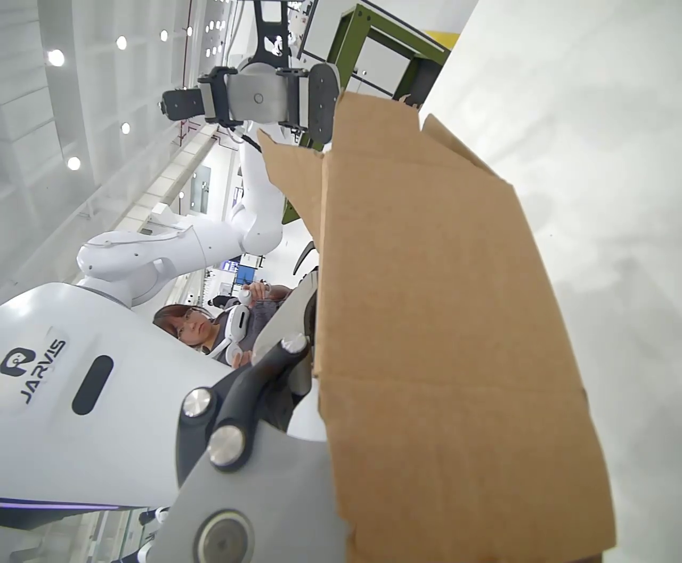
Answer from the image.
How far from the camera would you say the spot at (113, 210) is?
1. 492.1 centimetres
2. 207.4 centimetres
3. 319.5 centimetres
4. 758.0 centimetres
1.

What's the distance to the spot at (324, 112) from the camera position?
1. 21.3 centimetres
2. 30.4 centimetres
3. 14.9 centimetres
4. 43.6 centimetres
1.

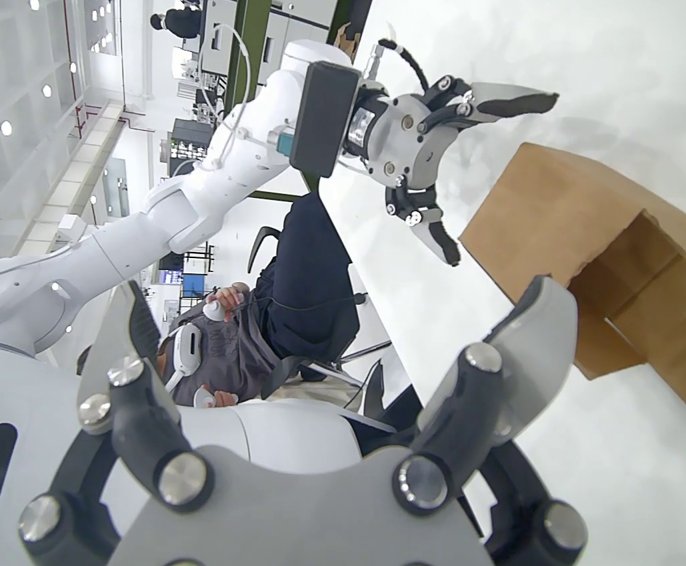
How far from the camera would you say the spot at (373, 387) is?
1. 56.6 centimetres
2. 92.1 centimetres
2.

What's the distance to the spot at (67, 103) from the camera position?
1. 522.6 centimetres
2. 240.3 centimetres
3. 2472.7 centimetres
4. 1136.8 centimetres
1.

